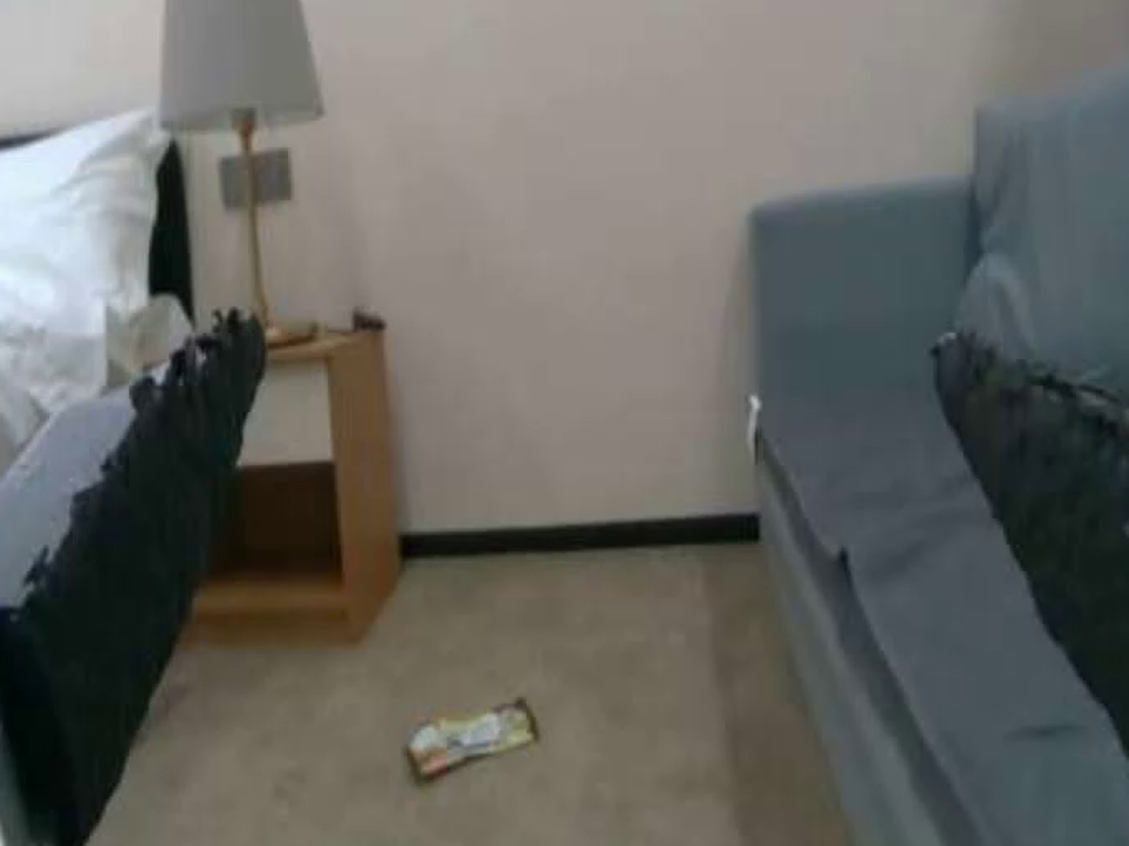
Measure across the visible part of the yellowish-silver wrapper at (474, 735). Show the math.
True size: about 20.4 cm
Edges: (406, 759), (532, 715)
Apparent size = sqrt((532 - 406)^2 + (759 - 715)^2) = 133 px
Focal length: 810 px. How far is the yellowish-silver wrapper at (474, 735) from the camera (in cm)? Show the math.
Distance from the camera = focal length * true size / apparent size = 810 * 20.4 / 133 = 124.2 cm
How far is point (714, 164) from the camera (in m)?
1.754
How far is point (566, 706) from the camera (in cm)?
128.8
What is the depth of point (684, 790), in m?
1.077
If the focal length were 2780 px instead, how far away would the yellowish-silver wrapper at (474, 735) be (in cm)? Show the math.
Distance from the camera = focal length * true size / apparent size = 2780 * 20.4 / 133 = 426.4 cm
